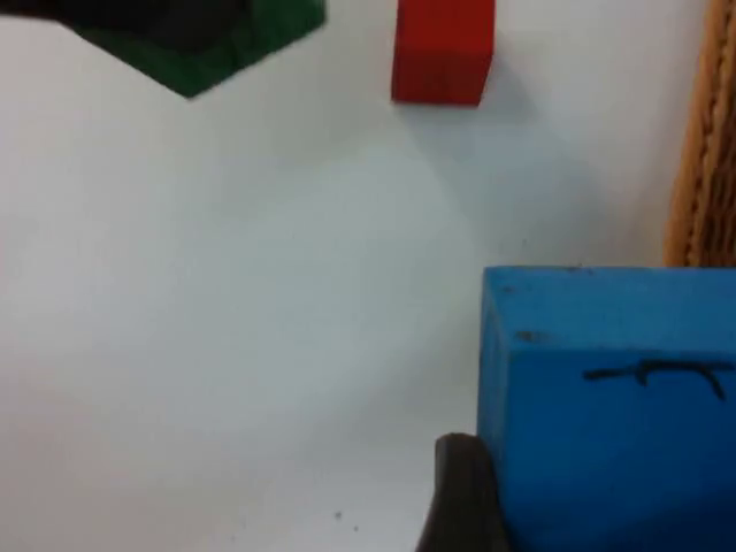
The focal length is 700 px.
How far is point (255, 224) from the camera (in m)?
0.366
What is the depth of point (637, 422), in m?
0.091
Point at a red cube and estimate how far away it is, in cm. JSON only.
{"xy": [443, 54], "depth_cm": 34.5}
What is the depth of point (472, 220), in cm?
36.6
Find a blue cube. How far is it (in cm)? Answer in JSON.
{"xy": [606, 401], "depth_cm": 9.1}
